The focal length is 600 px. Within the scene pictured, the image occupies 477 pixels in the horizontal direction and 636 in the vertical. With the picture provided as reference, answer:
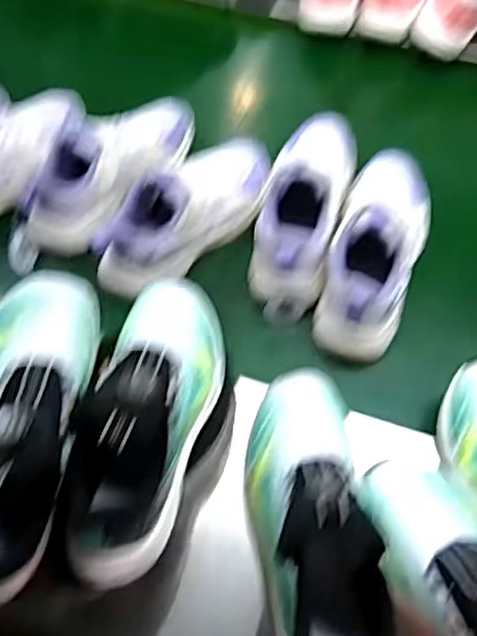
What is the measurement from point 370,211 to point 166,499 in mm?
321

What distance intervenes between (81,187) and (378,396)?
1.316ft

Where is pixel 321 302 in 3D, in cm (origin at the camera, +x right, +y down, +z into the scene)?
(8.9, -1.9, 62.6)

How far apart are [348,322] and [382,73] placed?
0.468 m

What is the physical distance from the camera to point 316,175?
599 mm

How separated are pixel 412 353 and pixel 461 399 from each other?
0.142 m

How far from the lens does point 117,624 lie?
0.612m

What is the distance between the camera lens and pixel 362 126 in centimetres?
89.6

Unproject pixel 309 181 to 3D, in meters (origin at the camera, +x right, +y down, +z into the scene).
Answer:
(0.074, -0.141, 0.599)

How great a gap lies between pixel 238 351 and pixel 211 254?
0.117 metres

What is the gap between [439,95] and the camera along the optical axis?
33.93 inches

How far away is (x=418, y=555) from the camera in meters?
0.466

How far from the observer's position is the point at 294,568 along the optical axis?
0.431m

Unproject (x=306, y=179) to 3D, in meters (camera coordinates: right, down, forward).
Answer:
(0.071, -0.143, 0.597)

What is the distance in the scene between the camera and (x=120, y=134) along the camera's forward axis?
26.73 inches

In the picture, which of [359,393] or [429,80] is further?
[429,80]

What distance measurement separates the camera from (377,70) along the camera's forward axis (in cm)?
85.1

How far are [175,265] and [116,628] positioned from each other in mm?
351

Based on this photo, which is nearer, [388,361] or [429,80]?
[388,361]

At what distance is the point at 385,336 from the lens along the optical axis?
61.5cm
